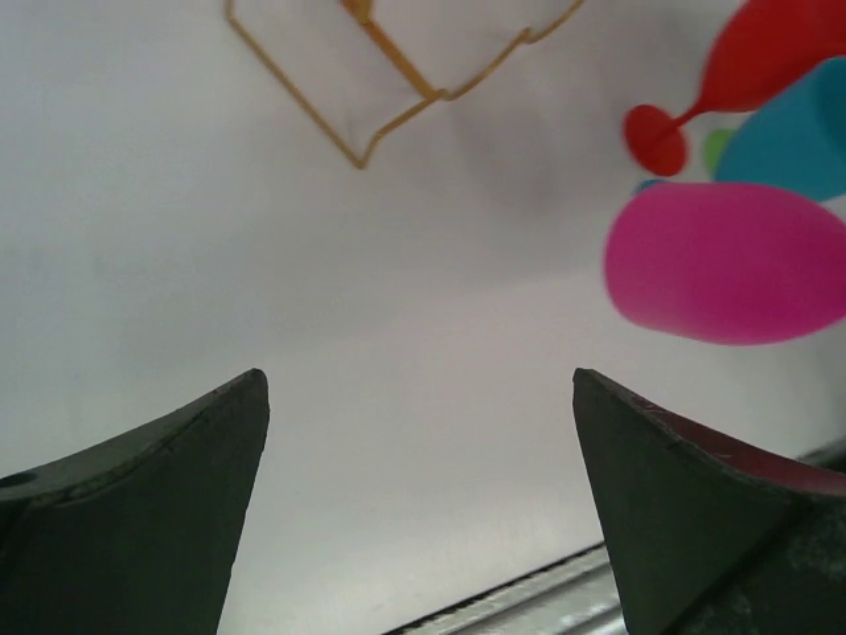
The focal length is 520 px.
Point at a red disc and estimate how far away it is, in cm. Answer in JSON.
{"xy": [656, 142], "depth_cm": 48.0}
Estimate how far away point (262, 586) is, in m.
0.305
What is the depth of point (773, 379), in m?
0.466
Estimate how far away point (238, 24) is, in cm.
37.6
